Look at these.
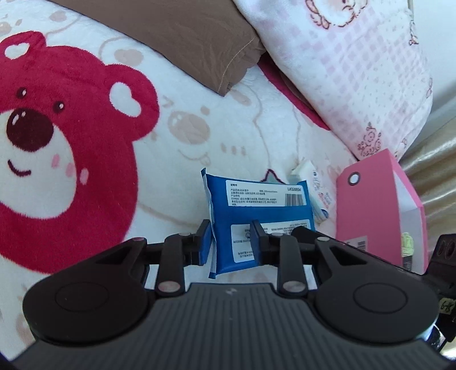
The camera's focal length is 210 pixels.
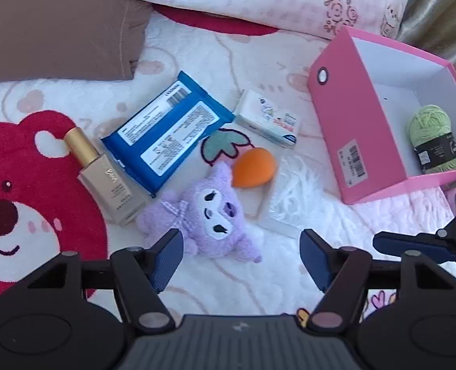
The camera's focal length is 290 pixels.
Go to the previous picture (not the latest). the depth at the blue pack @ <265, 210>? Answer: 168 millimeters
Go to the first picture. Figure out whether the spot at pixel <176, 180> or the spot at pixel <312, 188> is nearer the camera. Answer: The spot at pixel <176, 180>
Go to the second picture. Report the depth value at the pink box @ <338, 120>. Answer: 347 millimeters
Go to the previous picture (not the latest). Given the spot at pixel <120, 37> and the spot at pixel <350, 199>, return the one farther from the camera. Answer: The spot at pixel <350, 199>
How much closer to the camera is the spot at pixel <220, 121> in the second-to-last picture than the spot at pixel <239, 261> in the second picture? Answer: 57 millimeters
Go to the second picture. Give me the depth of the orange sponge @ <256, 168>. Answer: 308 millimeters
